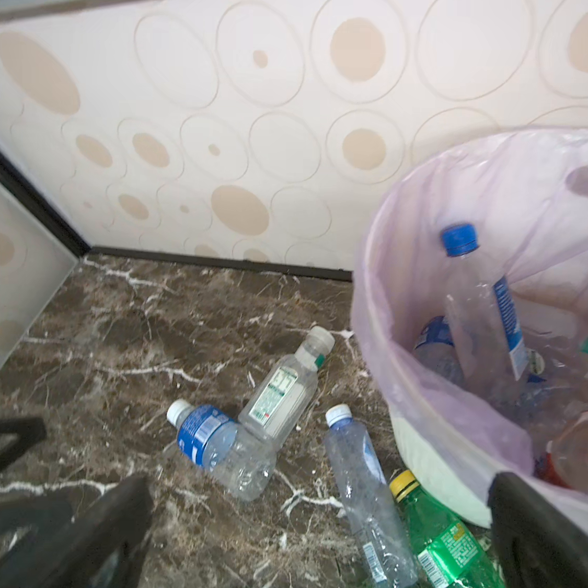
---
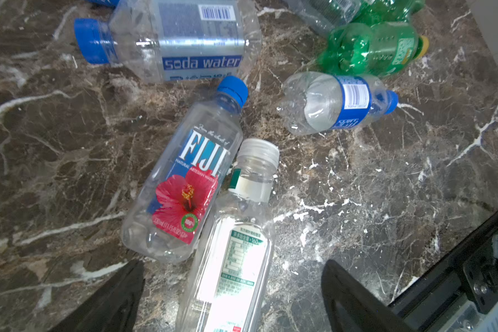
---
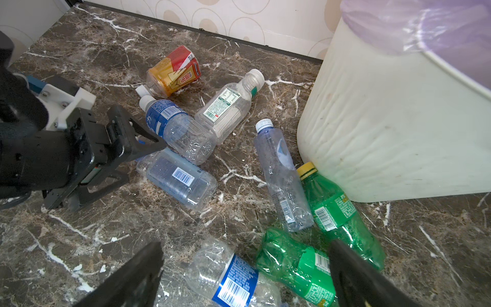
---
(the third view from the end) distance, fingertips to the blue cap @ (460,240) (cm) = 29.0
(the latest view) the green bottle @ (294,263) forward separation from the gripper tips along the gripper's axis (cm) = 7.8
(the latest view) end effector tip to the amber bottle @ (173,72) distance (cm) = 35.0
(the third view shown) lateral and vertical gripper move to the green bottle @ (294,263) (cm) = right 6.7, then down 13.7
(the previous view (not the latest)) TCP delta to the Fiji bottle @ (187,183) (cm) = left 3.3, then up 1.2, then forward 6.1
